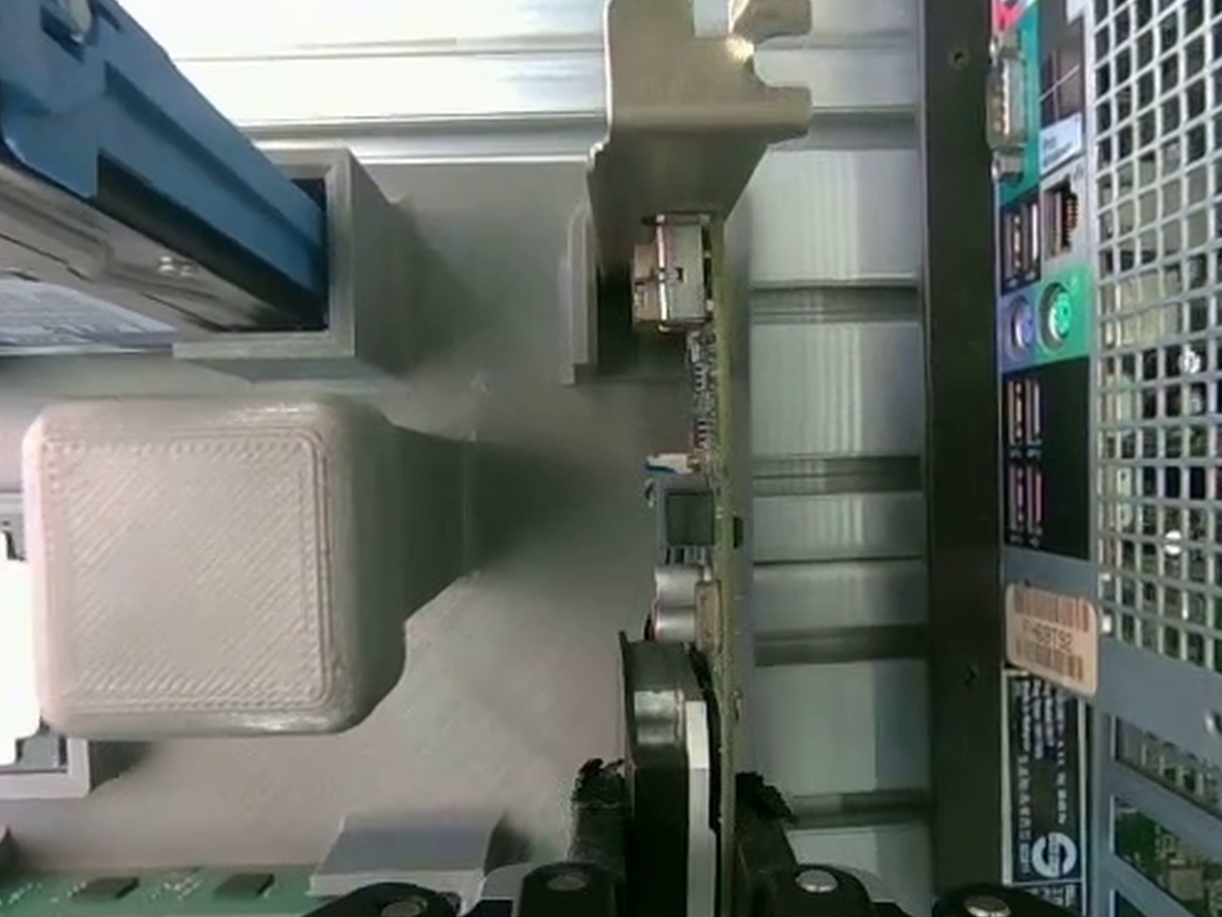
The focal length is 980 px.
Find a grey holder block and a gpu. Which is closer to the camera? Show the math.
Grey holder block: pixel (189, 563), depth ≈ 7.9 cm
Gpu: pixel (697, 529), depth ≈ 14.8 cm
Comparison: 7.9 < 14.8
Closer to the camera: grey holder block
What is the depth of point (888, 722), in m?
0.23
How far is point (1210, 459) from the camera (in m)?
0.14
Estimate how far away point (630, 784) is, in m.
0.14
